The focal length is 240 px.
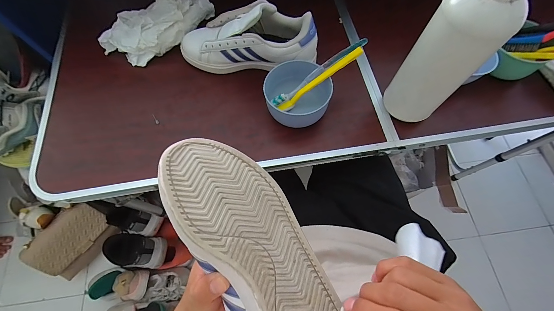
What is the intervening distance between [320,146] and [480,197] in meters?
0.916

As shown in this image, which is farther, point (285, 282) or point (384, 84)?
point (384, 84)

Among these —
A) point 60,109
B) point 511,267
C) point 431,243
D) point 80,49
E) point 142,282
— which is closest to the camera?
point 431,243

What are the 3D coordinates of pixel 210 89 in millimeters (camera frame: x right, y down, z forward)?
(-127, -126, 458)

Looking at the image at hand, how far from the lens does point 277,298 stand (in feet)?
0.675

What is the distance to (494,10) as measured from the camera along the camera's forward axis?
0.789ft

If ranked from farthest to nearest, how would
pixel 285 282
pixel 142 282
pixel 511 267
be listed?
pixel 511 267
pixel 142 282
pixel 285 282

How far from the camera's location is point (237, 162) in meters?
0.246

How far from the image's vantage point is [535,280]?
2.811 ft

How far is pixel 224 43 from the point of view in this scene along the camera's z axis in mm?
407

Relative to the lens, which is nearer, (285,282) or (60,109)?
(285,282)

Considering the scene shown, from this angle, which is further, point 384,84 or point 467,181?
point 467,181

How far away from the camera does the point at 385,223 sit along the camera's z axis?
371 millimetres

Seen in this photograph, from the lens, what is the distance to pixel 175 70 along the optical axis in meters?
0.468

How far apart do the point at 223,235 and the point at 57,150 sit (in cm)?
37.4

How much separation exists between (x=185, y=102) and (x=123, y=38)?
0.174m

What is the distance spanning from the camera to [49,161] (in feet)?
1.270

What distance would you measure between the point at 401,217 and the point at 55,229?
999 millimetres

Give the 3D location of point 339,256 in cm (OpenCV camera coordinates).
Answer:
(8.6, 14.0, 33.2)

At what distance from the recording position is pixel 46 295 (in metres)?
0.836

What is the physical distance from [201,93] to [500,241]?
1.164m

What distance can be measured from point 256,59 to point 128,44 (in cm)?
24.9

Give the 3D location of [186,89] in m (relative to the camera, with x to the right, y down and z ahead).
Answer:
(-0.172, -0.127, 0.457)
